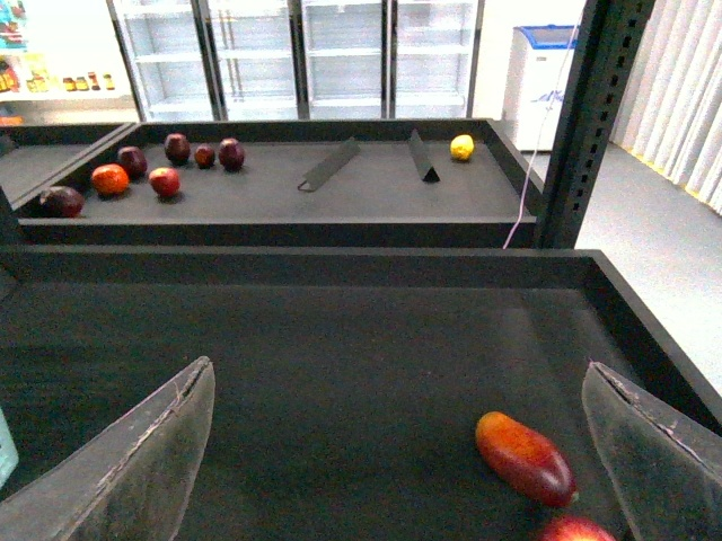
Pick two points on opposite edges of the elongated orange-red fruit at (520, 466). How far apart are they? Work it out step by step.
Real size ≈ 6.6 cm
Opposite edges: (510, 485), (540, 434)
Size in the image = √((540 − 510)² + (485 − 434)²) = 59 px
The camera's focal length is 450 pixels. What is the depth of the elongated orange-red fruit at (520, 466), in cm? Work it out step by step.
Distance from the camera = focal length × real size / size in the image = 450 × 6.6 / 59 = 50.3 cm
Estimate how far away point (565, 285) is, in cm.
81.8
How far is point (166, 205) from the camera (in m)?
1.13
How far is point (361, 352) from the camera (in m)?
0.69
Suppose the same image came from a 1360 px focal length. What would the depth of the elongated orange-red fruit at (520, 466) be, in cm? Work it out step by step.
Distance from the camera = focal length × real size / size in the image = 1360 × 6.6 / 59 = 152.1 cm
